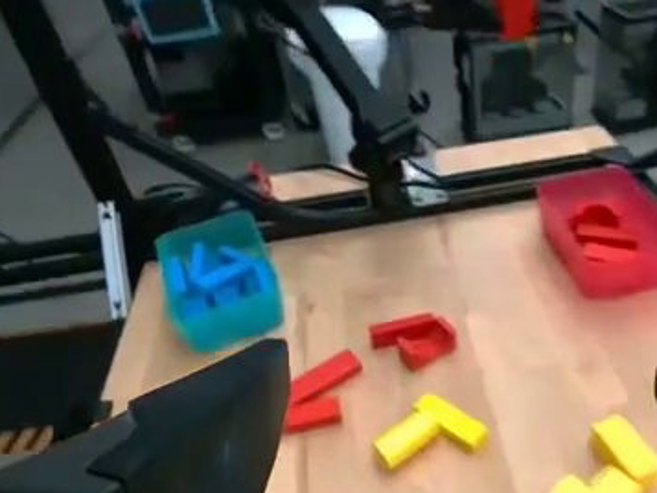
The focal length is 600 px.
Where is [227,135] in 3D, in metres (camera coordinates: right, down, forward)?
(-0.490, -0.558, 3.122)

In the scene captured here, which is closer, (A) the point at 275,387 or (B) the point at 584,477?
(A) the point at 275,387

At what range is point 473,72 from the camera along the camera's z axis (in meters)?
2.432

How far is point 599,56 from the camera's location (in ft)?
8.529

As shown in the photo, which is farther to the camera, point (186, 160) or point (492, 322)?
point (186, 160)

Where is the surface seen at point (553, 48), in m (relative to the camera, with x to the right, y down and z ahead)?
(0.936, -0.827, 2.373)

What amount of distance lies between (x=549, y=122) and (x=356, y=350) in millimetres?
2256

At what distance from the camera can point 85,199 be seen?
9.519 feet

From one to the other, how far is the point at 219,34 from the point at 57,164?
1129 millimetres

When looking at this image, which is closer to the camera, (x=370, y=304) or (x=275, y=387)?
(x=275, y=387)

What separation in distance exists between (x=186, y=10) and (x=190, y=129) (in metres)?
0.635

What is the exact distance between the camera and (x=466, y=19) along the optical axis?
19.41 inches

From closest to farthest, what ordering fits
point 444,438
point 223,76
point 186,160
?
point 444,438 → point 186,160 → point 223,76

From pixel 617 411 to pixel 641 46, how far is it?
7.504 feet

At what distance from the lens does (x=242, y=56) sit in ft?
9.515

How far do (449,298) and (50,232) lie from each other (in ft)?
7.837

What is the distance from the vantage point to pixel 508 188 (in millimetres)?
857

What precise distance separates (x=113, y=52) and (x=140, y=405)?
468.9cm

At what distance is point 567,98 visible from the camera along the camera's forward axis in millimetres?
2564

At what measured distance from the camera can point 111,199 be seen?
0.834 m

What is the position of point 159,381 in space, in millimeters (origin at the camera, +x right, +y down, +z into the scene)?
(-188, 154, 709)

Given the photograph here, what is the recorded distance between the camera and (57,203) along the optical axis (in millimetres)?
2907

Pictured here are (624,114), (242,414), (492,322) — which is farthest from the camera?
(624,114)
